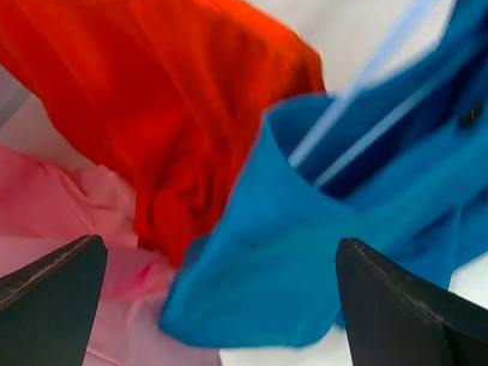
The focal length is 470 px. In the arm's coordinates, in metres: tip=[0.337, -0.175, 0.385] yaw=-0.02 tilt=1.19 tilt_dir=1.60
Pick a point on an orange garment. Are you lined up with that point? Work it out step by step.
Orange garment: at (163, 101)
Spot straight below the gripper: (249, 284)
Offset right in the picture ≈ -0.101 m
Offset up in the picture ≈ 0.199 m
Picture right, in the arm's axes = (cos(yaw), sin(yaw)) = (cos(-0.02), sin(-0.02)) = (1.000, -0.020)
Picture up, in the arm's axes = (-sin(yaw), cos(yaw)) = (0.020, 1.000)
Move = offset right * picture right + offset up * picture up = -0.101 * (1.000, -0.020) + 0.199 * (0.020, 1.000) = (-0.097, 0.201) m
Goal = tip + move = (0.337, -0.175) + (-0.097, 0.201) = (0.240, 0.026) m
Distance to move = sqrt((-0.097)^2 + 0.201^2) = 0.223 m
Lined up (within 0.02 m)? 0.223 >= 0.02, so no
